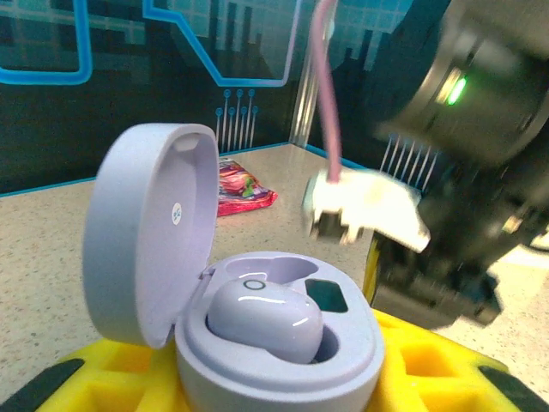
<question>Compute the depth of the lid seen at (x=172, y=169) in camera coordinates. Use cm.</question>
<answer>The camera is 7.2cm from the lid seen at (x=172, y=169).</answer>
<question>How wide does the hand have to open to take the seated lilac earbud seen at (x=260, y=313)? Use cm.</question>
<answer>It's about 1.2cm across.</answer>
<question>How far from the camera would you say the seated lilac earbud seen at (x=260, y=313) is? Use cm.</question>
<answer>Roughly 5.6cm from the viewpoint.</answer>
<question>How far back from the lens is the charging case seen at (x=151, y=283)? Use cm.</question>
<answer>6.2cm from the camera.</answer>
